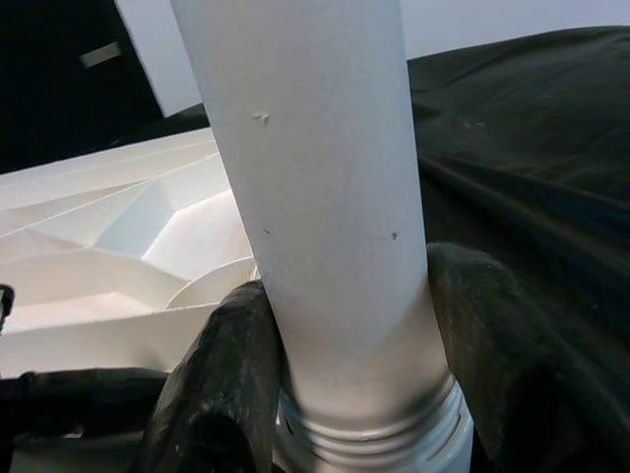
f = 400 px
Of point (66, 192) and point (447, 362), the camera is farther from point (66, 192).
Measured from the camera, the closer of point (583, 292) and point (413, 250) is point (413, 250).
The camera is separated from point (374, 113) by 0.062 meters.
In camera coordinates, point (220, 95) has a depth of 0.062 meters.
